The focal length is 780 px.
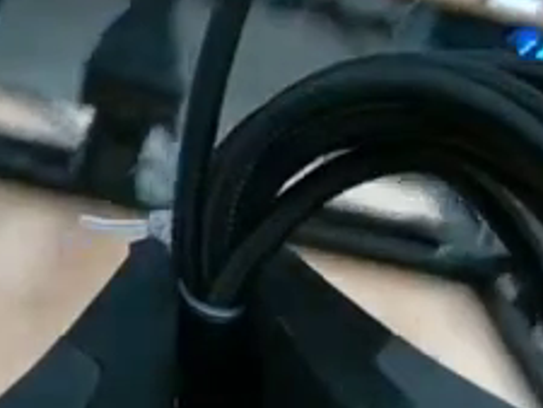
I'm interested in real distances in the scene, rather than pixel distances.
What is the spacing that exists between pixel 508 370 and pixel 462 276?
11.6 cm

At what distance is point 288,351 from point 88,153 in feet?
2.07

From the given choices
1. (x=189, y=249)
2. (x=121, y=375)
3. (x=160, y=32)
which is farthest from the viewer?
(x=160, y=32)

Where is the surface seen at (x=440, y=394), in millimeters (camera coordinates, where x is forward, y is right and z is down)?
(69, 13, 15)

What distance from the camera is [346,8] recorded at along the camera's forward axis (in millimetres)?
4689

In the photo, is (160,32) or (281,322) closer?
(281,322)

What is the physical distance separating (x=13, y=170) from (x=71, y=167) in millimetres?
54

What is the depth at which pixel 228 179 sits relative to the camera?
3.92 inches

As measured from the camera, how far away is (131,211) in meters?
0.70

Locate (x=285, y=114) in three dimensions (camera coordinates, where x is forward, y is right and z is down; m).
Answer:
(0.103, 0.001, -0.012)

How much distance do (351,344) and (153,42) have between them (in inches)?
23.17

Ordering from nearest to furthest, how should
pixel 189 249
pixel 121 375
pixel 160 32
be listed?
pixel 121 375 < pixel 189 249 < pixel 160 32

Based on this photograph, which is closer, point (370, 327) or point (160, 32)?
point (370, 327)

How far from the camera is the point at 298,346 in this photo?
0.07 m

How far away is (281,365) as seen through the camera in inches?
3.07

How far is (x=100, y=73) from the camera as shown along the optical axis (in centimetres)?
63.3

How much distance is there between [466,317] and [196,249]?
2.240ft

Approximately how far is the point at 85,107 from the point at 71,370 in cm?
63.7

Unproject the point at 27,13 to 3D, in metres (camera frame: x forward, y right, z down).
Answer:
(3.075, -1.005, -0.787)

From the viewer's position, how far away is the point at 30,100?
79.0 centimetres

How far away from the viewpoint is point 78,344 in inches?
2.85

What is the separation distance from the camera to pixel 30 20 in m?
3.01
